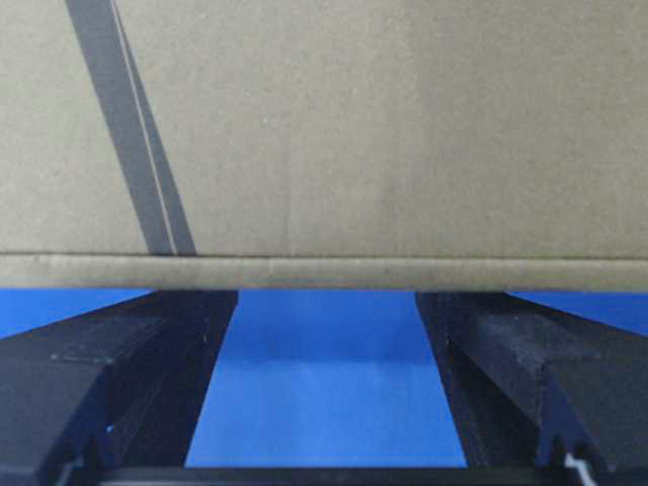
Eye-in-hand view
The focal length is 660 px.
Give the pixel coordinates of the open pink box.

Not in frame.

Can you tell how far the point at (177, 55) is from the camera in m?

Approximately 0.085m.

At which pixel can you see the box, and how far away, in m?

(334, 132), 0.088m

